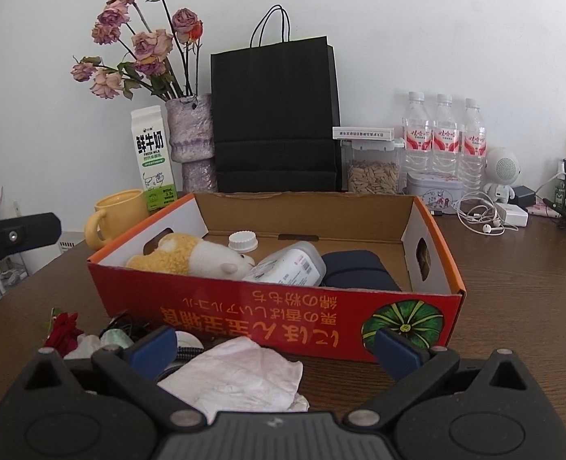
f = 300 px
Operator: Please tell me the depth of point (443, 327) as seen from the camera. (Unit: mm) Digits only.
Robot: 183
Operator: Figure out whether the milk carton near (152, 159) or point (296, 268) is nearer the camera.
Robot: point (296, 268)
Operator: Now find how far the milk carton near (152, 159) is from point (525, 349). (Unit: mm) Digits only.
Robot: 706
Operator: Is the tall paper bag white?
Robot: No, it's black.
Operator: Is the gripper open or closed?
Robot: It is open.
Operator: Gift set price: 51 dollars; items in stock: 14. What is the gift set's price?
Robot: The gift set's price is 51 dollars.
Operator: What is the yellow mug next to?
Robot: The yellow mug is next to the milk carton.
